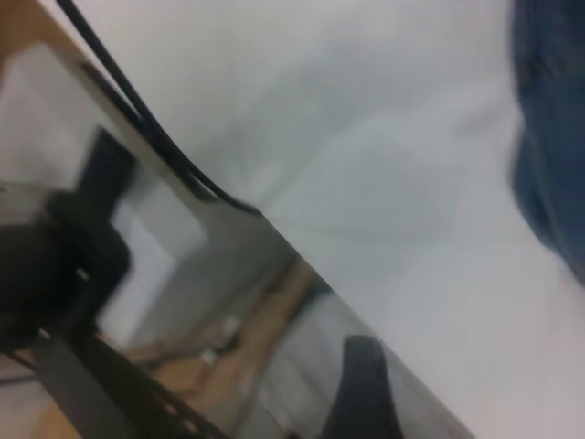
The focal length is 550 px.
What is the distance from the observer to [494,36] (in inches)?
13.48

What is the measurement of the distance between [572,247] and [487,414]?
0.401 ft

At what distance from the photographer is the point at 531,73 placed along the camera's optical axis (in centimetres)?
32.6

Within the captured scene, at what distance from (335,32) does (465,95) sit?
0.12 meters

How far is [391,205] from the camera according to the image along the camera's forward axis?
1.273ft

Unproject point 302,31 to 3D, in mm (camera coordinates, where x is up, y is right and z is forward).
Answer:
(149, 11, 428)

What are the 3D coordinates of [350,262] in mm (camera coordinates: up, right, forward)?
(-28, 46, 409)

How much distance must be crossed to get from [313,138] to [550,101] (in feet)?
0.55

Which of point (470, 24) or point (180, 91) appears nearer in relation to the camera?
point (470, 24)

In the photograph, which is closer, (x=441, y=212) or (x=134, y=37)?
(x=441, y=212)

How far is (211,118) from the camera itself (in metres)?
0.48

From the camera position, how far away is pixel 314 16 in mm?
421

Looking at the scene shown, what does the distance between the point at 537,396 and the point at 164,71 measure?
1.318 ft

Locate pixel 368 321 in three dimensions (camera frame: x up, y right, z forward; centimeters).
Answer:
(-7.0, 5.9, 40.4)

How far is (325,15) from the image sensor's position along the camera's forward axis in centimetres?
41.5

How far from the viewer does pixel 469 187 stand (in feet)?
1.16

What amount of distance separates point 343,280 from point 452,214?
96 millimetres

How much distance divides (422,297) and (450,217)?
5.8 cm

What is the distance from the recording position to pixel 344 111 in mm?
408

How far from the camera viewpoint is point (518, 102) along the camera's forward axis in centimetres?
33.1

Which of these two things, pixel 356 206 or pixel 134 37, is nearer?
pixel 356 206
